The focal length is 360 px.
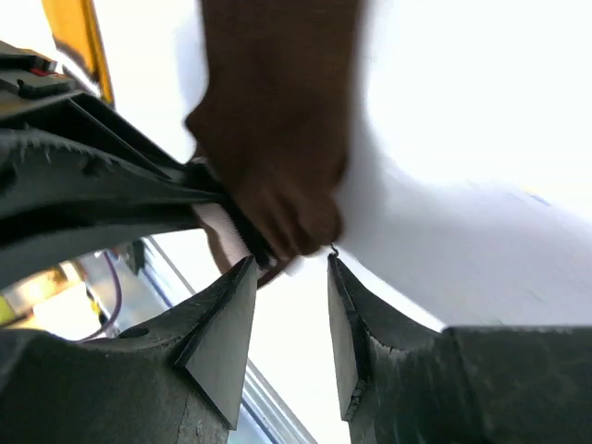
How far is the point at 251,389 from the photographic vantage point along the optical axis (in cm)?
32.9

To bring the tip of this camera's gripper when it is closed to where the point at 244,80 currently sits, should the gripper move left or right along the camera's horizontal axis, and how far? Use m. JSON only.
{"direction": "left", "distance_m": 0.019}

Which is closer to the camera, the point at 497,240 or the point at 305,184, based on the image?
the point at 497,240

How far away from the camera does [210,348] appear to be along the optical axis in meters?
0.082

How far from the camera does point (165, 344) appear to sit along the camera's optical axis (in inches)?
2.44

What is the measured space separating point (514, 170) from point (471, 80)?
0.027 meters

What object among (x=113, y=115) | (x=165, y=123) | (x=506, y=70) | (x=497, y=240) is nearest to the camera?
(x=506, y=70)

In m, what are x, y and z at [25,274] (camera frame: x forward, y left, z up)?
(0.116, 0.090, -0.017)

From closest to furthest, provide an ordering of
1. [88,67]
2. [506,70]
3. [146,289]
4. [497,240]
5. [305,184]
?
[506,70]
[497,240]
[305,184]
[88,67]
[146,289]

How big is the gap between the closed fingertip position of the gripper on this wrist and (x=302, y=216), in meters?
0.021

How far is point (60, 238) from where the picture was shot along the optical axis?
0.122 m

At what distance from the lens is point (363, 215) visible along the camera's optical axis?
0.468 feet

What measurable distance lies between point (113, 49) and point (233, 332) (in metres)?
0.218

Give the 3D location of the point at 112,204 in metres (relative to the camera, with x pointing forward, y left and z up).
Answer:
(0.137, 0.072, 0.006)

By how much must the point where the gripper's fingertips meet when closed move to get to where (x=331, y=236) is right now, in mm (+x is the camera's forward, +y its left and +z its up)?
(0, -17, 12)

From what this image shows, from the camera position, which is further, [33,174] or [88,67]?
[88,67]

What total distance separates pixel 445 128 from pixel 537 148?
0.024 metres

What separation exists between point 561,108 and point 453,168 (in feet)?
0.102

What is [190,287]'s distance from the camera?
1.078 ft

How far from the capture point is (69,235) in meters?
0.125

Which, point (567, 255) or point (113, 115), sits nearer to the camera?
point (567, 255)

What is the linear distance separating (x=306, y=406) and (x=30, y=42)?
1.374ft

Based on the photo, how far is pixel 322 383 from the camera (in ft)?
0.753

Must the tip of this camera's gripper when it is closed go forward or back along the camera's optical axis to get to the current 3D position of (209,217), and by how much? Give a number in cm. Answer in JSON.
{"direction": "forward", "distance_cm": 2.6}

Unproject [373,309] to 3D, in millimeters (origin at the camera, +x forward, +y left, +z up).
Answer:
(89, -17, -22)

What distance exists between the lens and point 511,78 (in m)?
0.088

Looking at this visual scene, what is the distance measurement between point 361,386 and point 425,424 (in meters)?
0.025
